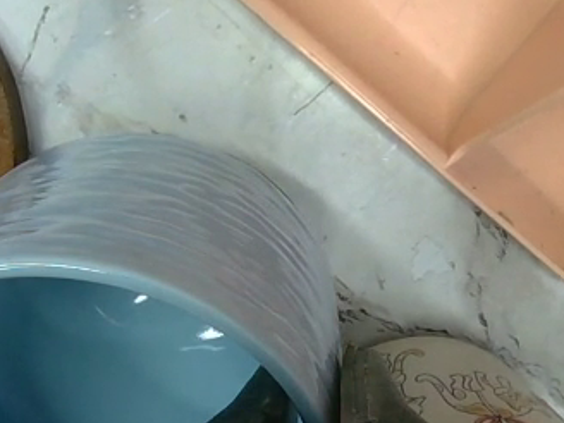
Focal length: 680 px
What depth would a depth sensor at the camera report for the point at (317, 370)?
Roughly 0.115 meters.

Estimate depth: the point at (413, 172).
Roughly 0.224 meters.

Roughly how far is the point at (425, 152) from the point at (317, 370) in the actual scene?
Roughly 0.084 meters.

